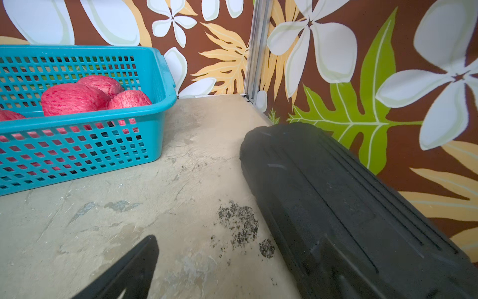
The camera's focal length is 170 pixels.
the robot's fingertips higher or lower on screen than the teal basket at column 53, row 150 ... Lower.
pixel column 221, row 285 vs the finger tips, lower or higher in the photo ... Lower.
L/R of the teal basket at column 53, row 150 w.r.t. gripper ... Left.
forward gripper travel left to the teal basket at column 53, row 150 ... 10.4 cm.
